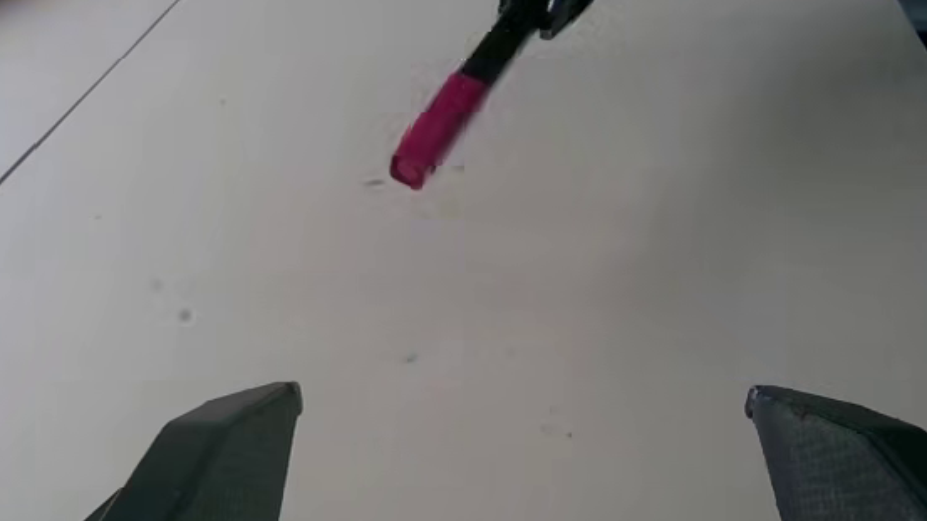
Operator: What is the longest measurement of the small red cap (cm)? Leave out the unit.
Robot: 3.2
Operator: Hey, how wide's the small red cap (cm)? Leave out the unit.
Robot: 1.1
Operator: What's the camera's distance to the small red cap (cm)? Leave out the unit.
Robot: 16.6
